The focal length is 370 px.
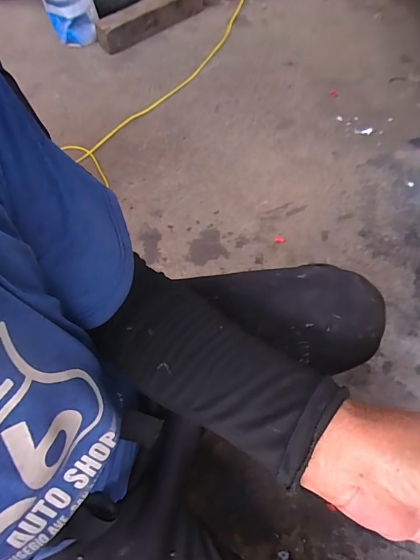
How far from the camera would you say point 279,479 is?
8.91 inches

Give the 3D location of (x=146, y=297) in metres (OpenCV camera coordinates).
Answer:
(-0.052, 0.015, 0.298)

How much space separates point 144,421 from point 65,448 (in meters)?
0.144

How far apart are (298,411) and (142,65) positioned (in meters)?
1.430

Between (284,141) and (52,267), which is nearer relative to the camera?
(52,267)

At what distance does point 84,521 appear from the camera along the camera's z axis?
13.45 inches

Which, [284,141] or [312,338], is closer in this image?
[312,338]

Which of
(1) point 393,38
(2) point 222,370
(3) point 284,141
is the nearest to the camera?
(2) point 222,370

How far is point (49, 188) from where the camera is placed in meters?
0.210

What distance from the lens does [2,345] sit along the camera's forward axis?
0.585 feet

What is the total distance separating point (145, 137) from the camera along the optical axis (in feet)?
3.843

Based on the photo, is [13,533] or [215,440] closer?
[13,533]

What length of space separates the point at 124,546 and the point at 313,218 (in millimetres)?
818

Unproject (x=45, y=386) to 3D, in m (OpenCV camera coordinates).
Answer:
(-0.096, 0.062, 0.212)

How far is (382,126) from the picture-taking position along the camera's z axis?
114.1 cm

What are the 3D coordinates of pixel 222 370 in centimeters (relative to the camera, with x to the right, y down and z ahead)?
(0.9, 6.2, 25.1)

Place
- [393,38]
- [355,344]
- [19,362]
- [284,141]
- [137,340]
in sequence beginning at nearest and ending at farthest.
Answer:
[19,362] → [137,340] → [355,344] → [284,141] → [393,38]

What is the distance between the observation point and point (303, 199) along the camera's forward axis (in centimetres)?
99.6

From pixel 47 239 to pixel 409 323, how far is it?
2.696 ft

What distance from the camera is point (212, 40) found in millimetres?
1442

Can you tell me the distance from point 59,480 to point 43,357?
5.67 inches

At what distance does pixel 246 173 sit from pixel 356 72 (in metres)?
0.674

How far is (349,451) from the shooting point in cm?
20.4
